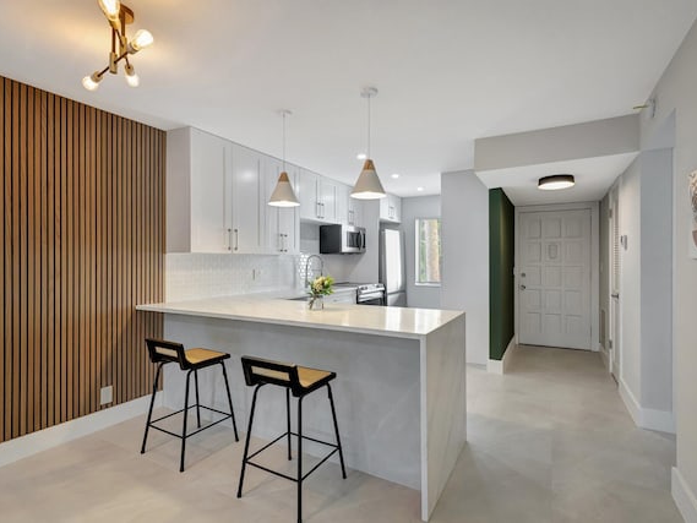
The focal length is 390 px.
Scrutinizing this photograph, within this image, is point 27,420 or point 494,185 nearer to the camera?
point 27,420

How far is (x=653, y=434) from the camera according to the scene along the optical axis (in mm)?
2996

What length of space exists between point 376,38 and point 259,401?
2.58 m

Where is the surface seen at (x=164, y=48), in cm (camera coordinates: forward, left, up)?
(216, 101, 117)

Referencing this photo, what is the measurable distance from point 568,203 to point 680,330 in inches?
158

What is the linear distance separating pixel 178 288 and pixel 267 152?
1.67 meters

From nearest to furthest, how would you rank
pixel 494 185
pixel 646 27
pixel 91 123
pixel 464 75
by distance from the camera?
pixel 646 27, pixel 464 75, pixel 91 123, pixel 494 185

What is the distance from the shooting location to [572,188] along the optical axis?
4.46 meters

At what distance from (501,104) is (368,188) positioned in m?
1.18

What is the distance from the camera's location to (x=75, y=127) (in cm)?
294

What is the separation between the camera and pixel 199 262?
12.8 ft

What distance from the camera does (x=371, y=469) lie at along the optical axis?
8.12 feet

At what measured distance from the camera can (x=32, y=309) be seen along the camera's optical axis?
2.70 m

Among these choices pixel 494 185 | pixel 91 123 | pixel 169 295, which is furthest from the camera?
pixel 494 185

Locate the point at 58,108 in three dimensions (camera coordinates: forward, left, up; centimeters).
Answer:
(284, 210, 111)

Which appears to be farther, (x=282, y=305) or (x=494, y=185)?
(x=494, y=185)

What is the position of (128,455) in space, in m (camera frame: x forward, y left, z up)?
(2.71, 1.52, -1.33)

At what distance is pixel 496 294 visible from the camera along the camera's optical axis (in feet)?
15.3

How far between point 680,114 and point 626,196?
1718 mm

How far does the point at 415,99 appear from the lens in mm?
2821

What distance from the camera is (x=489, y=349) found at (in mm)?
4708

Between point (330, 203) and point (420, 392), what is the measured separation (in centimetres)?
371
